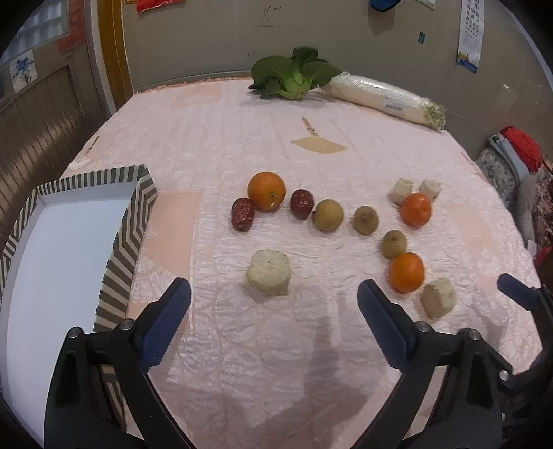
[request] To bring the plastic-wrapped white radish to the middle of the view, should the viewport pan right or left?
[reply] right
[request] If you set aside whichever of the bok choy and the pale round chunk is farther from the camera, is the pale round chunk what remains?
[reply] yes
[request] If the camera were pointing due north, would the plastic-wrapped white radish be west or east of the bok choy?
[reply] east
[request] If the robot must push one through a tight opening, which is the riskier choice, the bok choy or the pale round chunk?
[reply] the bok choy
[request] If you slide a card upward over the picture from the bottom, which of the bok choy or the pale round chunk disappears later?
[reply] the bok choy
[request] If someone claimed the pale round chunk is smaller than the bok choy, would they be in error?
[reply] no
